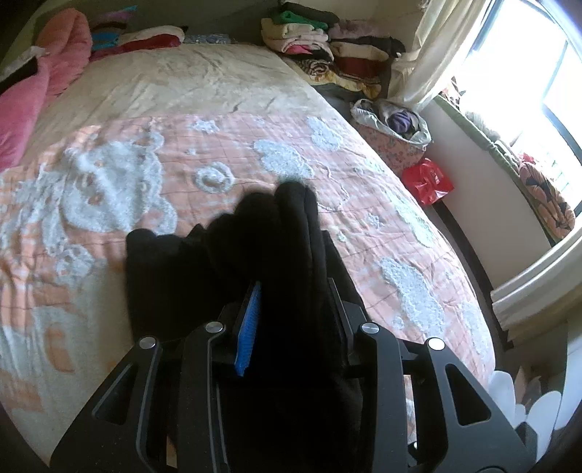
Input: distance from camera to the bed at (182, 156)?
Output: Its depth is about 32.7 centimeters.
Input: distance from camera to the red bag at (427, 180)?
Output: Its depth is about 124.5 centimeters.
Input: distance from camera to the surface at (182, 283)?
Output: Its depth is about 18.7 centimeters.
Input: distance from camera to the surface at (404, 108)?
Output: Its depth is about 123.3 centimeters.
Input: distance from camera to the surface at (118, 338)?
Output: Its depth is about 15.6 centimeters.
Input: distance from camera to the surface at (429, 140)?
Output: Its depth is about 113.9 centimeters.
